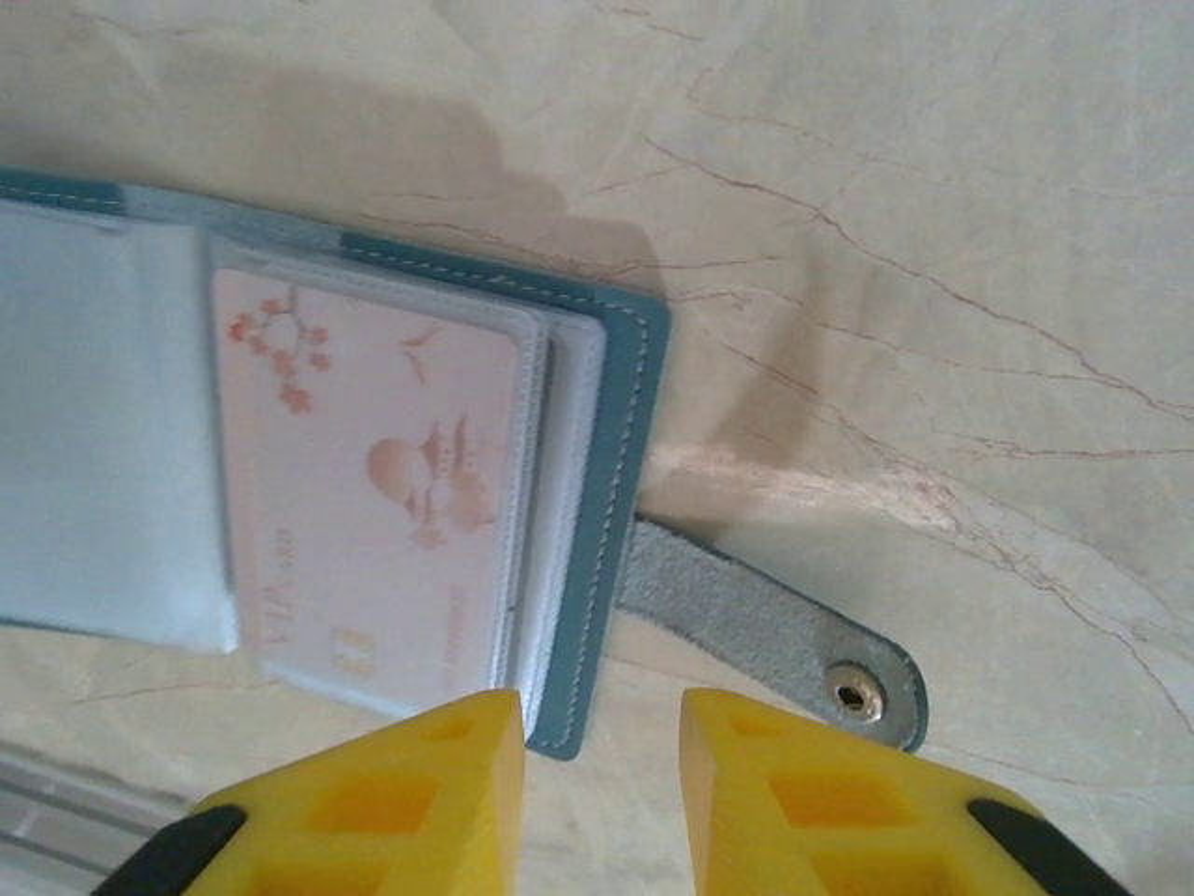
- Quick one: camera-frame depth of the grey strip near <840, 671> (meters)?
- 0.131 m
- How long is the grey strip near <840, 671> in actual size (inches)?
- 2.4 in
